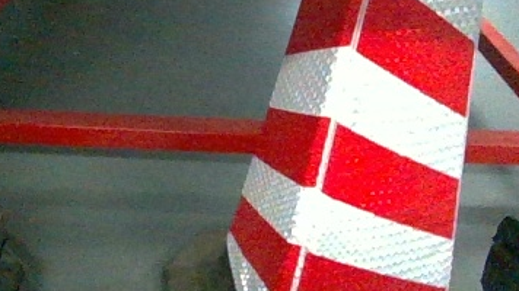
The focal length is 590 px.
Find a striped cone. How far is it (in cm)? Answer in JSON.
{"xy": [343, 234], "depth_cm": 53.3}
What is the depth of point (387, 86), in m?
0.47
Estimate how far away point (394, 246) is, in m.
0.55
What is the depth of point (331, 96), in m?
0.48
